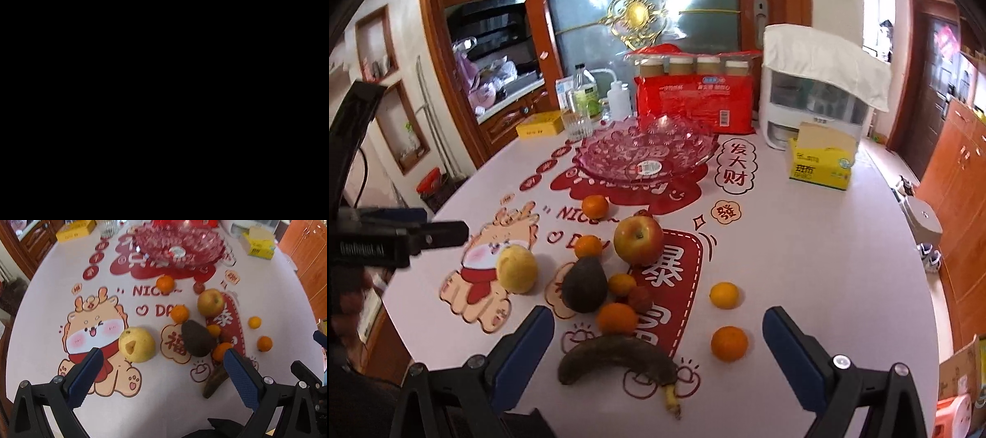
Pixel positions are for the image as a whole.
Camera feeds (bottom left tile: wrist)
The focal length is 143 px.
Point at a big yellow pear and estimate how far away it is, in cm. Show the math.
Position in the image: (137, 344)
Opposite edges: (124, 330), (149, 359)
Apparent span = √((149 - 124)² + (359 - 330)²) = 38 px
True span ≈ 7.0 cm
Depth = focal length × true span / apparent span = 143 × 7.0 / 38 = 26.3 cm
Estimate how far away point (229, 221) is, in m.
0.457
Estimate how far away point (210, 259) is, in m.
0.344
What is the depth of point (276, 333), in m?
0.305
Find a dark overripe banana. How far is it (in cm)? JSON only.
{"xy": [216, 380], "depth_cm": 23.0}
